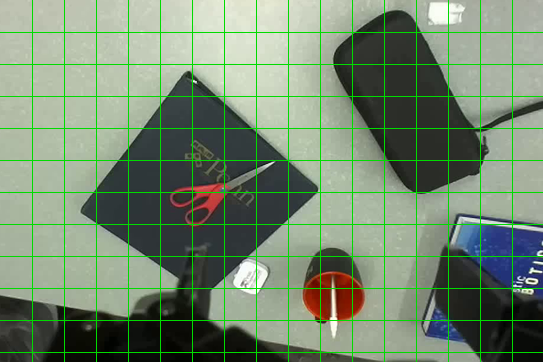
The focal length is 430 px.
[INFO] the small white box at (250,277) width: 53 mm
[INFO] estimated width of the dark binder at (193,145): 263 mm
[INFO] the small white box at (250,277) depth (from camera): 738 mm
